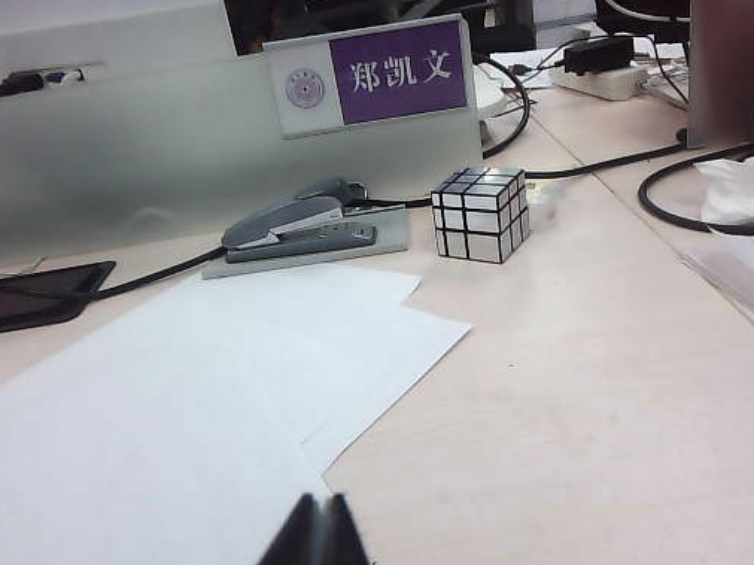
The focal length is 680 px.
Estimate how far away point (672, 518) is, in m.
0.292
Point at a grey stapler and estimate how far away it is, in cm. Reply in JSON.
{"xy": [310, 222], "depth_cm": 59.3}
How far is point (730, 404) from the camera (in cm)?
34.7
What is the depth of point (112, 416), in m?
0.425
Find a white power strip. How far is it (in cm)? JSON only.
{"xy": [619, 84], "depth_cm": 87.1}
